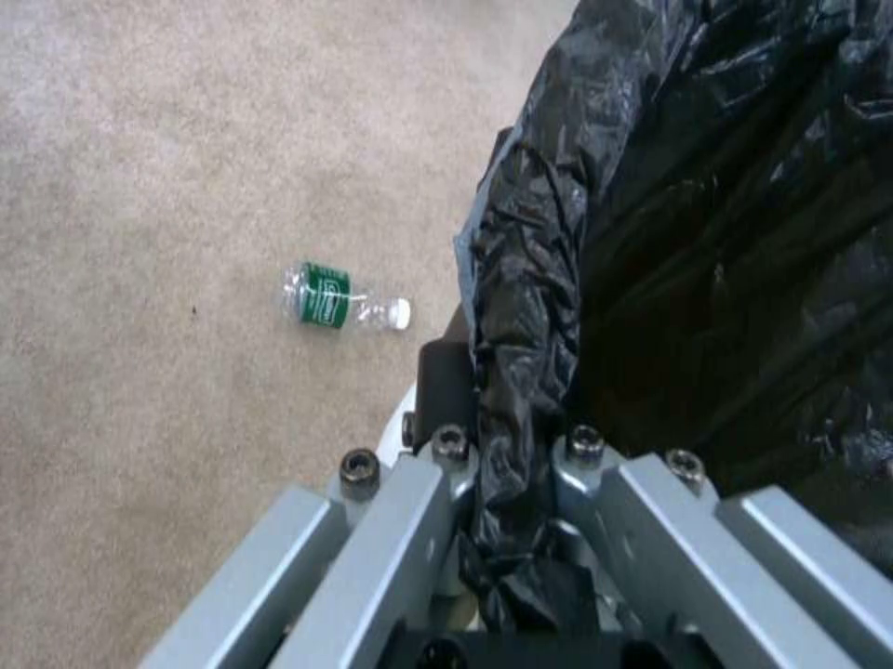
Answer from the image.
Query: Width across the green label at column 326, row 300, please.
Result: roughly 52 millimetres
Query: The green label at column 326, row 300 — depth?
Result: The green label at column 326, row 300 sits about 551 millimetres away.
